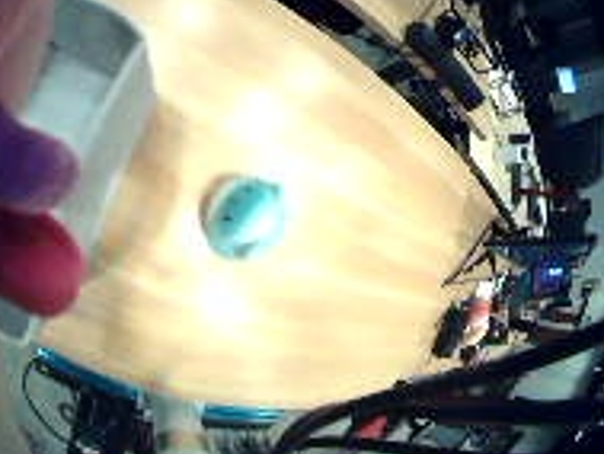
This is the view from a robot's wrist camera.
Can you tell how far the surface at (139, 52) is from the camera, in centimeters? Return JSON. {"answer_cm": 13.2}
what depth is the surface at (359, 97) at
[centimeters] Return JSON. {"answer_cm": 44.0}
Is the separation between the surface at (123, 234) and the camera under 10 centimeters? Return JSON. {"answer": false}
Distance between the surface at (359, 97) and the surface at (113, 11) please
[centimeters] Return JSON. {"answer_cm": 45.0}
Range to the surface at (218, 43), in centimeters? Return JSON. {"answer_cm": 28.9}
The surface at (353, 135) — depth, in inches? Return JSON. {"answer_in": 17.6}
